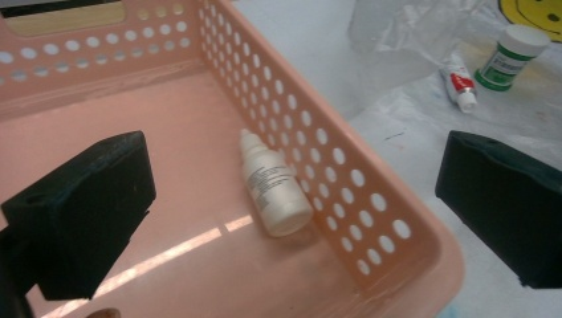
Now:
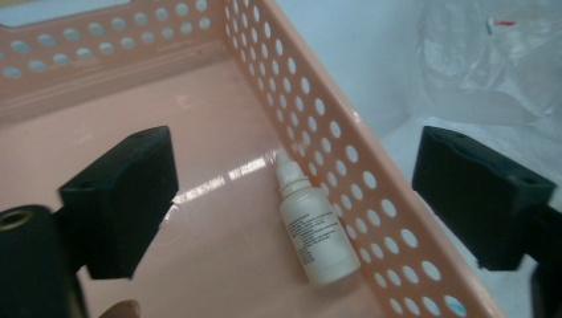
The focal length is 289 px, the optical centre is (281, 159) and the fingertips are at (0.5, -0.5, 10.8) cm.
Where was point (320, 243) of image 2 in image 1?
[273, 188]
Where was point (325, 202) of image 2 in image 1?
[280, 160]
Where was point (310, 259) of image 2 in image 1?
[265, 203]
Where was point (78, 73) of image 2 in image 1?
[75, 80]
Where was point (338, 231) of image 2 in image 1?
[291, 180]
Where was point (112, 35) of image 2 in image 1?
[106, 48]
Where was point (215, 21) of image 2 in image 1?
[194, 41]
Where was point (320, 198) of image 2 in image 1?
[275, 156]
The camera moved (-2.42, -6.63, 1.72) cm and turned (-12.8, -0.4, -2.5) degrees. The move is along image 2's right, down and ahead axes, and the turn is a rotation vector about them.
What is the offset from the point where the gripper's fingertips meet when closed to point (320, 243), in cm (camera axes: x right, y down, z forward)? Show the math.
Match in image 1: (273, 188)
Lens distortion: small
Without the rotation = (273, 188) rotated by (12.8, 0.4, 2.5) degrees = (275, 123)
Shift in y = 123 - 243 = -120 px
Pixels from centre = 123 - 159 = -36 px
Depth = (focal length × move down - pixels from centre × move ahead) / shift = (289 × (-6.63) - (-36) × 1.72) / (-120) = (-1916.07 - (-61.92)) / (-120) = -1854.15 / (-120) = 15.5 cm
Right of the camera = (x - centre x) × depth / focal length = (320 - 281) × 15.5 / 289 = 2.1 cm
Down from the camera = (y - centre y) × depth / focal length = (243 - 159) × 15.5 / 289 = 4.5 cm
From the fingertips = (right, down, depth) - fingertips = (2.1, 4.5, 15.5) - (0.5, -0.5, 10.8) = (1.6, 5.0, 4.7) cm
Between the fingers? no
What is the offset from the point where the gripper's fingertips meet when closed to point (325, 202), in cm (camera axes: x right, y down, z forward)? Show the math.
Match in image 1: (280, 160)
Lens distortion: small
Without the rotation = (280, 160) rotated by (12.8, 0.4, 2.5) degrees = (283, 94)
Shift in y = 94 - 202 = -108 px
Pixels from centre = 94 - 159 = -65 px
Depth = (focal length × move down - pixels from centre × move ahead) / shift = (289 × (-6.63) - (-65) × 1.72) / (-108) = (-1916.07 - (-111.8)) / (-108) = -1804.27 / (-108) = 16.7 cm
Right of the camera = (x - centre x) × depth / focal length = (325 - 281) × 16.7 / 289 = 2.5 cm
Down from the camera = (y - centre y) × depth / focal length = (202 - 159) × 16.7 / 289 = 2.5 cm
From the fingertips = (right, down, depth) - fingertips = (2.5, 2.5, 16.7) - (0.5, -0.5, 10.8) = (2.0, 3.0, 5.9) cm
Between the fingers? no
